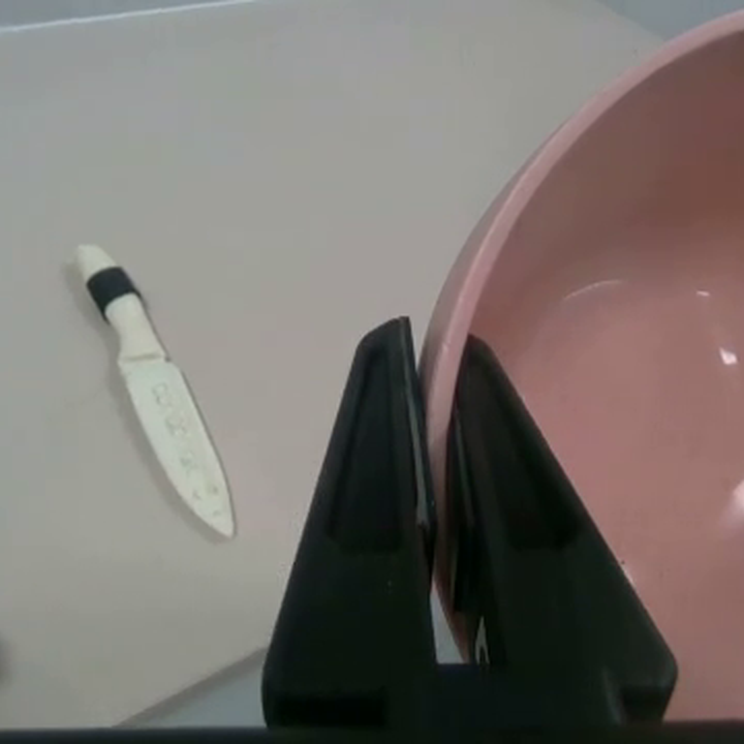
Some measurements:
Not the pixel distance, the real one: how far is the bowl at 740,286 from the white knife at 158,385? I need it in mm.

262 millimeters

Can you tell me whether the bowl or the white knife is closer to the camera?

The bowl

Could you tell me the width of the white knife? I need it in mm.

26 millimeters

